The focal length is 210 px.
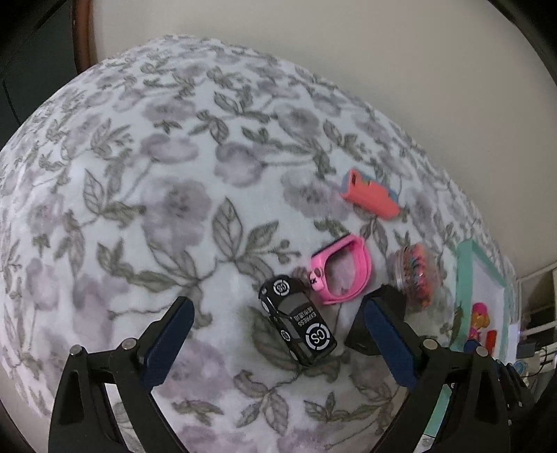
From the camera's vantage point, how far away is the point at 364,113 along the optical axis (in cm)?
30.7

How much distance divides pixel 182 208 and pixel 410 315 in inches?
9.89

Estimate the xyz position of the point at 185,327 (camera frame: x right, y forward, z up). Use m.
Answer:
(-0.047, 0.096, -0.045)

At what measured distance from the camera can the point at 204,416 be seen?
0.113m

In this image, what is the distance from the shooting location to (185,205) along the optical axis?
16.9 cm

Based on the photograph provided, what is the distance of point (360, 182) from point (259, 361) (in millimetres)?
193

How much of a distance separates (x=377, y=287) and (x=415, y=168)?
235 mm

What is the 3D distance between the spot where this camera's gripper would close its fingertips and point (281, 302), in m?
0.018

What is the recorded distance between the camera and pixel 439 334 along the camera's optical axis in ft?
0.627

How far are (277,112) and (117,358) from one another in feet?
0.954

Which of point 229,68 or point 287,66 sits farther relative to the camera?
point 287,66

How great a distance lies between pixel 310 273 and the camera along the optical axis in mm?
177

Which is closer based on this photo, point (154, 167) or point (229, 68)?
point (154, 167)

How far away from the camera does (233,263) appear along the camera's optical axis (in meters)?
0.164

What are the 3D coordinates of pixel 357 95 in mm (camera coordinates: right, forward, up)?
(164, 344, 295)

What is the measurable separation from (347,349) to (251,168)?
19.0 cm

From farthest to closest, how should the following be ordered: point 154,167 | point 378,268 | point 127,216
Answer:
point 378,268
point 154,167
point 127,216

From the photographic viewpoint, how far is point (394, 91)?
30.0cm

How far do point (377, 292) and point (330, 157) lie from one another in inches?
6.38

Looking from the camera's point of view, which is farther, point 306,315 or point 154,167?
point 154,167

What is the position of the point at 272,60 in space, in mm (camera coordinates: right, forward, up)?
(-11, 318, 360)

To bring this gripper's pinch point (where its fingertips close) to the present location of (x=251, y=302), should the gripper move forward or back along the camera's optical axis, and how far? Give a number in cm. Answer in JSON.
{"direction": "forward", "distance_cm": 2.6}

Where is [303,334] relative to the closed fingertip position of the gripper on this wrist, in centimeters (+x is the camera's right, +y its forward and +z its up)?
(1.7, 0.1, -2.8)

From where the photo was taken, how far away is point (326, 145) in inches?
9.63

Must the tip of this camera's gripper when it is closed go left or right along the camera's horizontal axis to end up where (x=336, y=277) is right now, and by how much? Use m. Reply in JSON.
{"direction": "right", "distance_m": 0.052}

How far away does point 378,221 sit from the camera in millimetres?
221

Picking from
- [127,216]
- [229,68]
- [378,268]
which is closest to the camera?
[127,216]
